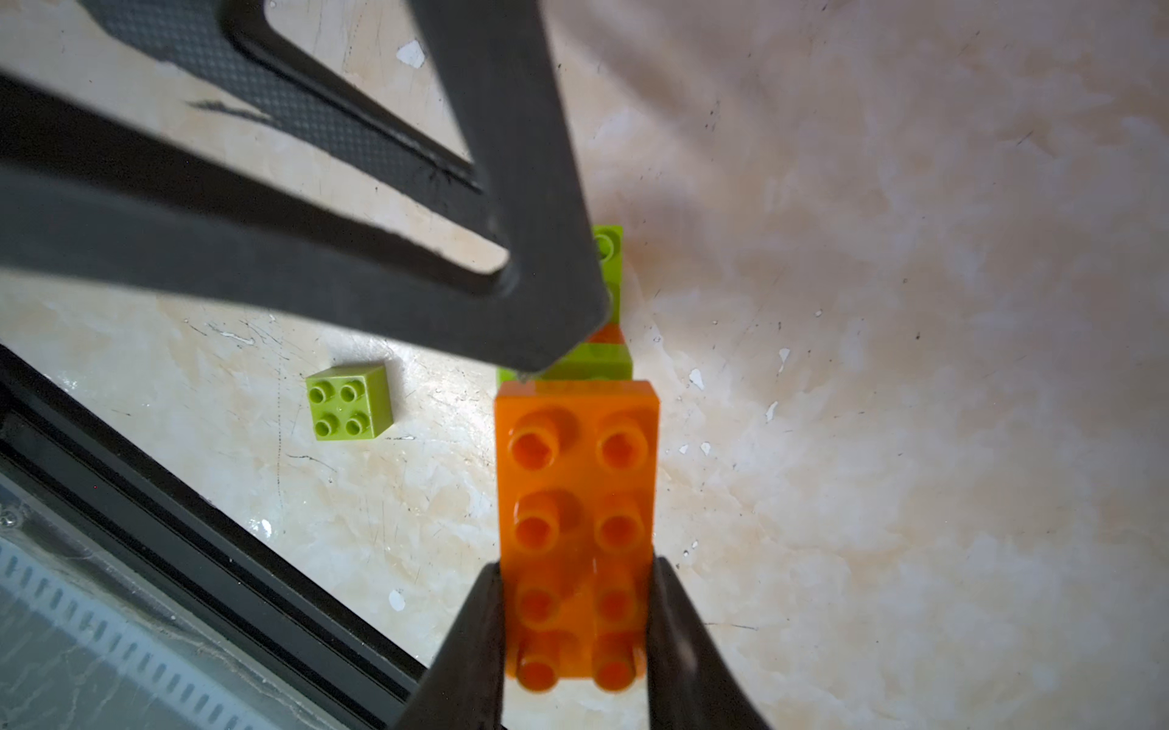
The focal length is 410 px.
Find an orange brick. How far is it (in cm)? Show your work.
Pixel: (579, 505)
Opposite edges: (576, 380), (579, 677)
Span in pixels = √((579 - 576)² + (677 - 380)²) = 297 px
Physical span ≈ 6.0 cm
Depth = focal length · physical span / span in pixels = 410 · 6.0 / 297 = 8.3 cm
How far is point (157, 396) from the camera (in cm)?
23.3
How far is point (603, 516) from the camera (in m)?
0.077
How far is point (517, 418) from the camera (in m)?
0.077
